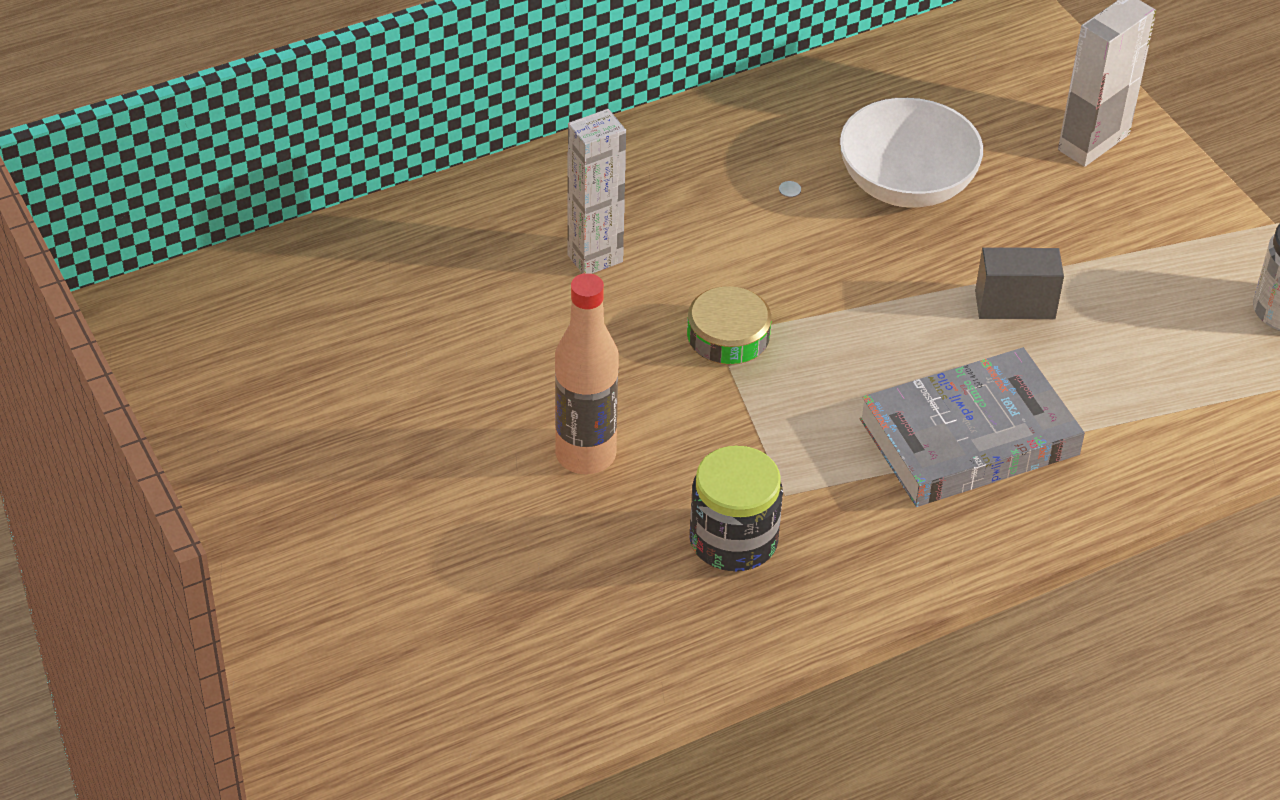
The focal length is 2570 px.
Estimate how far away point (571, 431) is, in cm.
246.3
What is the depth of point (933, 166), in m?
2.809
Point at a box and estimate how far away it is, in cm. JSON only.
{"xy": [1106, 79], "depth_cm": 273.5}
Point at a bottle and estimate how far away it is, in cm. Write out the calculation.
Position in the image: (586, 383)
Edges: (555, 373), (617, 373)
Apparent size = 617 − 555 = 62 px
Physical size ≈ 5.8 cm
Depth = focal length × physical size ÷ apparent size = 2570 × 5.8 ÷ 62 = 240.4 cm
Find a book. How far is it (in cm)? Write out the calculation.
Position in the image: (971, 426)
Edges: (882, 454), (1059, 397)
Apparent size = √((1059 − 882)² + (454 − 397)²) = 186 px
Physical size ≈ 18.8 cm
Depth = focal length × physical size ÷ apparent size = 2570 × 18.8 ÷ 186 = 259.8 cm
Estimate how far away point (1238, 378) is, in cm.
260.9
